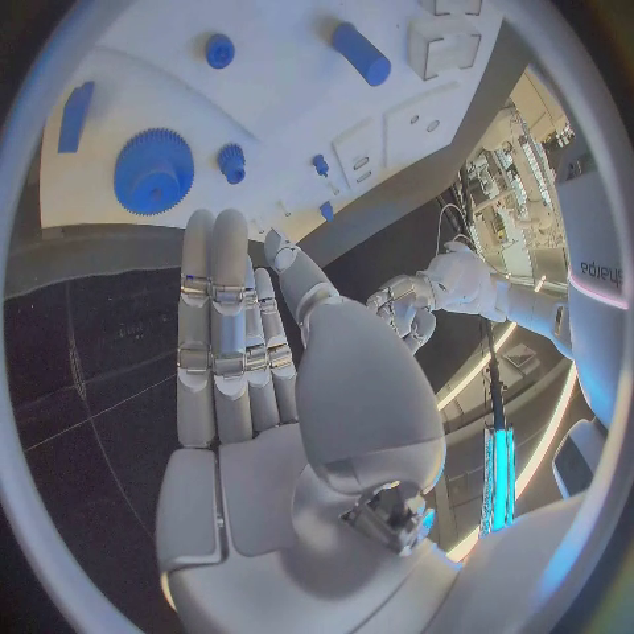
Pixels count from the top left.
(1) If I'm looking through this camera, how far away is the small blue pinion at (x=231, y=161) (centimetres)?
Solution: 11.1 centimetres
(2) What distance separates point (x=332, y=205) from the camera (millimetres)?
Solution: 297 millimetres
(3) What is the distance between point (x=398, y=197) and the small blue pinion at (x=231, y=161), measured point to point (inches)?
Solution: 17.0 inches
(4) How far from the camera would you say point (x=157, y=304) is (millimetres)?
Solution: 570 millimetres
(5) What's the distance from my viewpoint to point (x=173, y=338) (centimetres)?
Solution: 59.8 centimetres
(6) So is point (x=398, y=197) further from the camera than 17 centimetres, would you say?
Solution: yes
